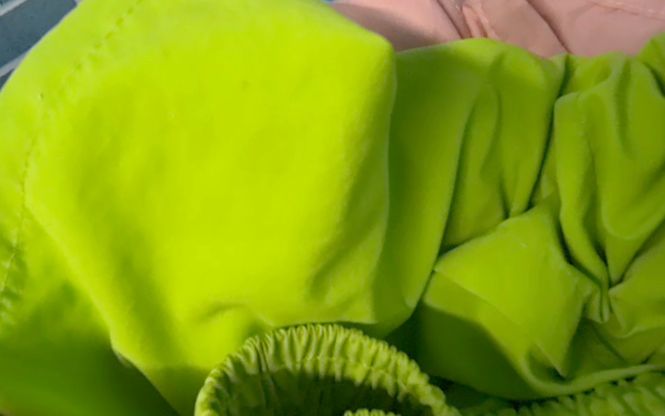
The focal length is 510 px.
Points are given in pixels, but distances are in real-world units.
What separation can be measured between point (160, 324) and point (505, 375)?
0.094 metres

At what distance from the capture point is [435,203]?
148 millimetres

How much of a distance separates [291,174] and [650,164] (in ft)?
0.331

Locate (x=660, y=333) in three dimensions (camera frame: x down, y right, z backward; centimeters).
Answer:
(3.1, 8.6, -14.2)

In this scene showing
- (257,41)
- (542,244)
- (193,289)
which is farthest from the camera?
(542,244)

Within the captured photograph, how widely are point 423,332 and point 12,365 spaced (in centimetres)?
11.0

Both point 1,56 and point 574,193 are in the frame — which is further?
point 1,56

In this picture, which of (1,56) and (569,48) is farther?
(1,56)

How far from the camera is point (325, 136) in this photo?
0.101 m

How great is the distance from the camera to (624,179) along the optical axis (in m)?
0.146

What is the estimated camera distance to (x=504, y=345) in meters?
0.143

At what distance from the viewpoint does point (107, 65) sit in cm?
9.6

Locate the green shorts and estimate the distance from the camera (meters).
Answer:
[185, 169], 0.105 meters

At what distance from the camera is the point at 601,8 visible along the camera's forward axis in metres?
0.196

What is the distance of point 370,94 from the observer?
98 mm

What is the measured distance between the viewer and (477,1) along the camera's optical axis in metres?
0.205

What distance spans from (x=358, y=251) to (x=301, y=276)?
0.051 ft

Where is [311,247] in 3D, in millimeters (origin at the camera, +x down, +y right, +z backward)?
(8, -5, -111)
